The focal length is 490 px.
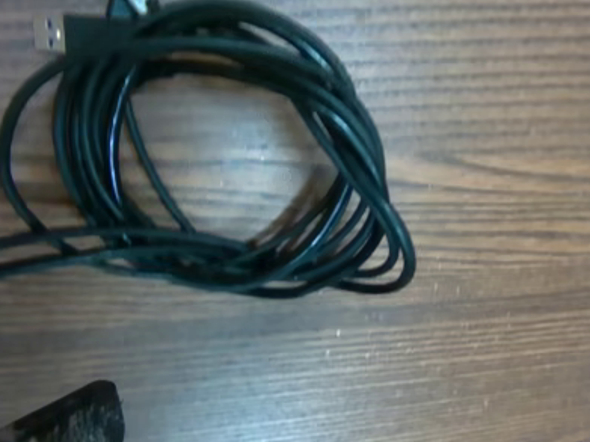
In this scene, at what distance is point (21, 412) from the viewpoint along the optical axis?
0.210 meters

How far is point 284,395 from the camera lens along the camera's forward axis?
230 millimetres

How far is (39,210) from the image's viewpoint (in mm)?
200

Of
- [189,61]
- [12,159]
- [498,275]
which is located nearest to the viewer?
[189,61]

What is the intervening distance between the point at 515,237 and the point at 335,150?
0.413 ft

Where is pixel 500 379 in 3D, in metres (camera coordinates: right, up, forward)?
(0.113, -0.087, 0.254)

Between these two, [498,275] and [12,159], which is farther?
[498,275]

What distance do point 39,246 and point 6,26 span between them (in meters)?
0.079

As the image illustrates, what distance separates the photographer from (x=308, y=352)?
0.229 meters

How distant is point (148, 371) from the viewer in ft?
0.712

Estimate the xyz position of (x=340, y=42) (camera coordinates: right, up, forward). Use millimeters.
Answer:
(20, 76, 211)

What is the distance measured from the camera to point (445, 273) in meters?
0.237

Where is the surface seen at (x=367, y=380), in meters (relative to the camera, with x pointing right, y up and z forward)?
(0.036, -0.079, 0.238)

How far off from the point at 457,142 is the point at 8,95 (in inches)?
7.20

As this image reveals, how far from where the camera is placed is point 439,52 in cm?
22.0

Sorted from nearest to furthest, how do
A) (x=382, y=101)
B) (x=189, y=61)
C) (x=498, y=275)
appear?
(x=189, y=61), (x=382, y=101), (x=498, y=275)

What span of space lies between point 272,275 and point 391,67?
105mm

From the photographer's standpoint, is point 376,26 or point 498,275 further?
point 498,275

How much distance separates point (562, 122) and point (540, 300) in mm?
96

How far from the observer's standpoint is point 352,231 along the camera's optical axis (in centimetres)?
20.6

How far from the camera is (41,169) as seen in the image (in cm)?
19.8
